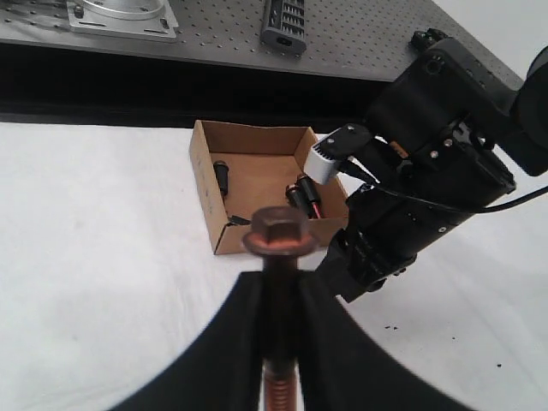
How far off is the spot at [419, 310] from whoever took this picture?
It's about 45.0 cm away.
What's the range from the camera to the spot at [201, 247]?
I'd estimate 42.0 cm.
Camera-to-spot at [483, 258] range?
The spot at [483, 258] sits about 54.1 cm away.
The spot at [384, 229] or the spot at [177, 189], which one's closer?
The spot at [384, 229], by the look of it.
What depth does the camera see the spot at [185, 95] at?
The camera is 57.9 cm from the spot at [185, 95].
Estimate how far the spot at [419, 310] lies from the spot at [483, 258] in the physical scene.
~15.0 cm
